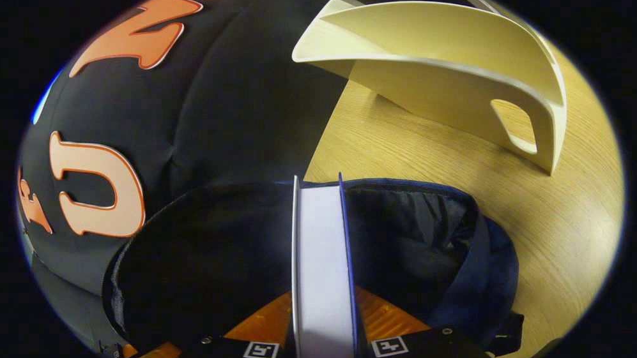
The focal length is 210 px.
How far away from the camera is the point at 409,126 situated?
0.248m

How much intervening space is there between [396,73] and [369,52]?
0.418 ft

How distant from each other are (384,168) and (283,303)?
0.746ft

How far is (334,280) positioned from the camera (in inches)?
4.20

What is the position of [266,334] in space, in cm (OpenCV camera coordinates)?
(-2.6, 8.6, 7.1)

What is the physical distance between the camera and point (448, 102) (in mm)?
124

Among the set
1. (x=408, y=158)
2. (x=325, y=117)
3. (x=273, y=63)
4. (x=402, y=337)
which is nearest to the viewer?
(x=402, y=337)

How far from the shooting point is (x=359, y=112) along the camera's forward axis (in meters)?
0.343

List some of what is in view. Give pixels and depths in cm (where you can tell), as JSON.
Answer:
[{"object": "cream bookshelf", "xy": [449, 62]}, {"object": "wooden table", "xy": [416, 151], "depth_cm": 23.1}]

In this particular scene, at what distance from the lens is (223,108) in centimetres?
28.6

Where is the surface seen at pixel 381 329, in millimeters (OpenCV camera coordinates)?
(33, 85, 73)

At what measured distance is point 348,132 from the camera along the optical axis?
36.1cm

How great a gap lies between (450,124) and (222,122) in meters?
0.317

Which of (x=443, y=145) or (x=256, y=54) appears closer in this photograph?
(x=443, y=145)

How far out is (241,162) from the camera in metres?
0.355

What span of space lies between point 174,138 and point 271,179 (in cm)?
21.2

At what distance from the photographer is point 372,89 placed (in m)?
0.206

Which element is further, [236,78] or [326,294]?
[236,78]
